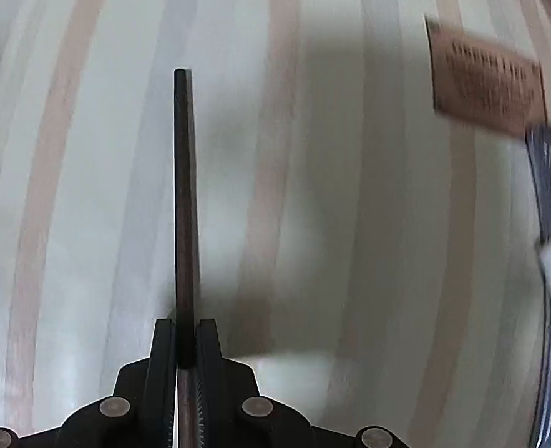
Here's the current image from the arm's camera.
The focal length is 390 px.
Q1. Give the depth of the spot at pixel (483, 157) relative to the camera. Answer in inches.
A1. 5.4 in.

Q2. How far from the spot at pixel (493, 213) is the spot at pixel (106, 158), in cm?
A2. 14.6 cm.

